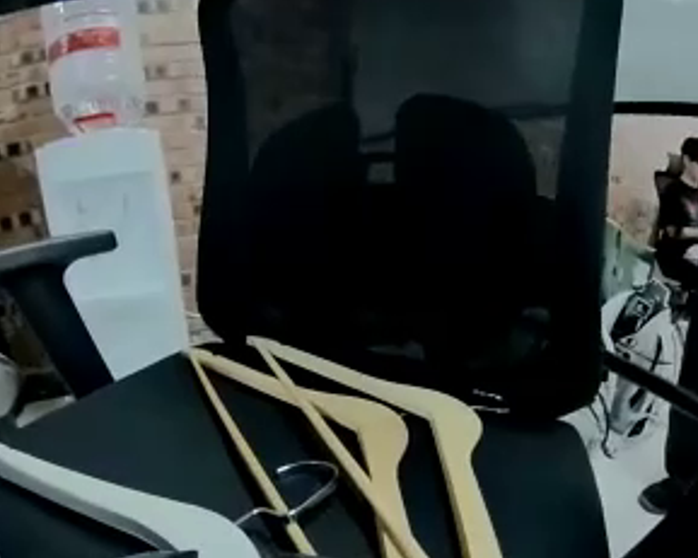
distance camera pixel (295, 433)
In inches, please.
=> It's 11 inches away.
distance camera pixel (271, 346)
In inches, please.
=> It's 17 inches away.
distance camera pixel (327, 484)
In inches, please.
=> It's 9 inches away.
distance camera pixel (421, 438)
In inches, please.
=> It's 12 inches away.
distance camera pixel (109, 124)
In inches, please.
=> It's 29 inches away.
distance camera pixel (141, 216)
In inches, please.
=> It's 30 inches away.
